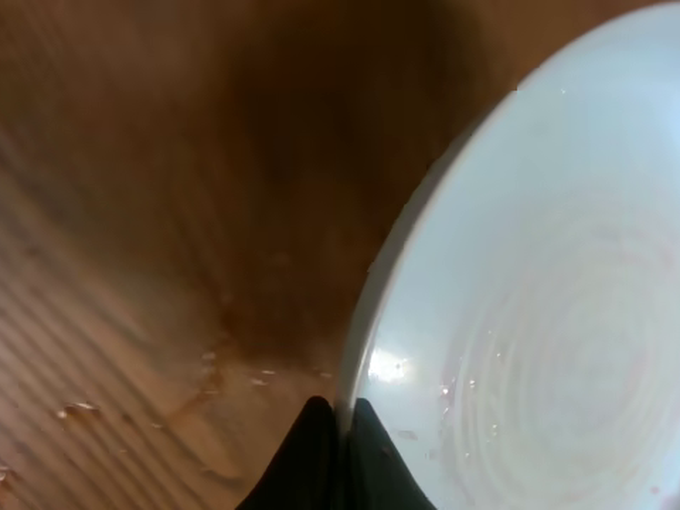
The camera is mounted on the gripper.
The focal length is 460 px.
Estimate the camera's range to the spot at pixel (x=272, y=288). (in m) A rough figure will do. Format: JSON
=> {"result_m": 0.21}
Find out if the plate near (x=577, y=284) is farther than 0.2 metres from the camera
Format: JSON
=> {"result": false}
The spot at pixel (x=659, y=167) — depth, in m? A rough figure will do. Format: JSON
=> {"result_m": 0.12}
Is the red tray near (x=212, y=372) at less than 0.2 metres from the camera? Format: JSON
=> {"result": null}
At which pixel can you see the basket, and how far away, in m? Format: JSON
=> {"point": null, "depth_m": null}
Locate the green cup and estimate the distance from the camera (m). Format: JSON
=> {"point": null, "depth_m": null}
